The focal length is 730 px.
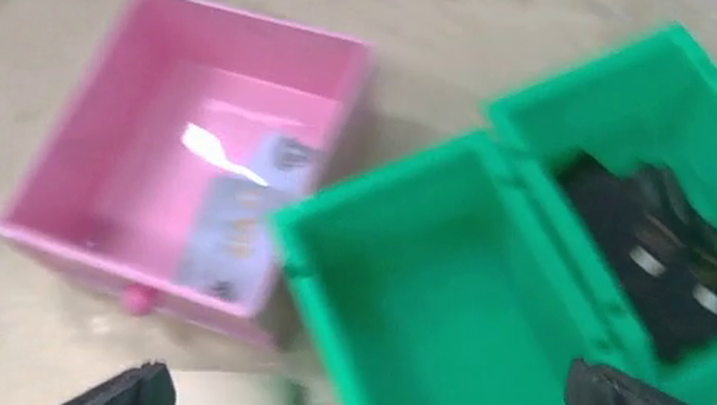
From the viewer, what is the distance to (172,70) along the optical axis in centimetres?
49.0

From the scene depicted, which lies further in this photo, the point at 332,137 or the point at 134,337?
the point at 134,337

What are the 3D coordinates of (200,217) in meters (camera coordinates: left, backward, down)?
(0.096, -0.443, 0.009)

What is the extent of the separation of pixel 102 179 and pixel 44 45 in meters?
0.131

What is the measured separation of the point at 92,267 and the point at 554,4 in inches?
13.41

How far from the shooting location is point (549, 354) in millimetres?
384

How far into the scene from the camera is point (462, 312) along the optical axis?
15.98 inches

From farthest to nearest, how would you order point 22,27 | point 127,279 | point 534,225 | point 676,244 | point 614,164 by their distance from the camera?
1. point 22,27
2. point 614,164
3. point 676,244
4. point 127,279
5. point 534,225

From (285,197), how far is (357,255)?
66mm

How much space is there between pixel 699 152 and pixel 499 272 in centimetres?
13.2

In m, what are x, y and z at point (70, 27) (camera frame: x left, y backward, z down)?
(0.205, -0.521, -0.125)

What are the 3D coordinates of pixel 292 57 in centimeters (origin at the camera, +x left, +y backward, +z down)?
(4.0, -44.3, -8.8)

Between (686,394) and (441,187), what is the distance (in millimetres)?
155

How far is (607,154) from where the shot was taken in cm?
43.3

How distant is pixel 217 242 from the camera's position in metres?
0.434

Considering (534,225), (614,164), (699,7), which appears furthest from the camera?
(699,7)

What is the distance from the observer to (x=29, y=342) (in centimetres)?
42.4

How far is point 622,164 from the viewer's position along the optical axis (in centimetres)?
43.6

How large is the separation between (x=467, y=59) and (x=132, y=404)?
1.301ft

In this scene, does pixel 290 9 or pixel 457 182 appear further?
pixel 290 9

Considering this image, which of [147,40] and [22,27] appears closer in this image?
[147,40]

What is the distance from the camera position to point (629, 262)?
1.323ft

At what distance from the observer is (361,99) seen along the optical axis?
412 millimetres
